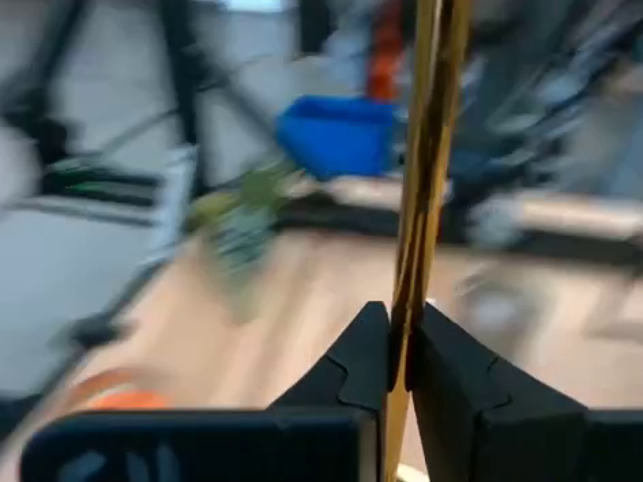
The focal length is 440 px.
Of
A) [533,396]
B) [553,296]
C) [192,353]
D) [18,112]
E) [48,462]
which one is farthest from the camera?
[18,112]

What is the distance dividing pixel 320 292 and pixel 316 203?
16.4 centimetres

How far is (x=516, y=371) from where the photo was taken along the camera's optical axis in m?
0.067

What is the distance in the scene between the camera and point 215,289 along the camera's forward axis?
523mm

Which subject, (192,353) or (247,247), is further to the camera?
(247,247)

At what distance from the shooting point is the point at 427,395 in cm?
8.1

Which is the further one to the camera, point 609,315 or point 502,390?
point 609,315

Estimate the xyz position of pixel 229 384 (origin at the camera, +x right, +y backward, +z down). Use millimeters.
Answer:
(-84, -412, 132)

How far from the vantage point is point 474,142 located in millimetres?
502

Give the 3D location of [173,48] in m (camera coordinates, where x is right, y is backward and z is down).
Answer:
(-0.164, -0.505, -0.215)

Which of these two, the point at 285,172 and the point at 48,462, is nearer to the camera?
the point at 48,462

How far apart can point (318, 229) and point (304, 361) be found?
23.3 cm

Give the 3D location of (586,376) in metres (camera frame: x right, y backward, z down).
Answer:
(0.258, -0.411, 0.132)

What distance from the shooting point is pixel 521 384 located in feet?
0.207

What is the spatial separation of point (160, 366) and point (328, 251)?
9.76 inches

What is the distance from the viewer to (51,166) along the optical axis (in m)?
0.658

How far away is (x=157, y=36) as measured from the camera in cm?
49.8

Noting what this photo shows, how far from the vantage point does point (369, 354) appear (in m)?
0.075

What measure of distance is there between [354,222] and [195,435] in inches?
22.61

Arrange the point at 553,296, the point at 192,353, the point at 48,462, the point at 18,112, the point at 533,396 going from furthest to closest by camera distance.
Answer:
the point at 18,112
the point at 553,296
the point at 192,353
the point at 533,396
the point at 48,462

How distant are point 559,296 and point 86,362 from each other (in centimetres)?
51.4

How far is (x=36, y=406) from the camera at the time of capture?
0.396 metres

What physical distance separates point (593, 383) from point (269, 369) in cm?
31.1
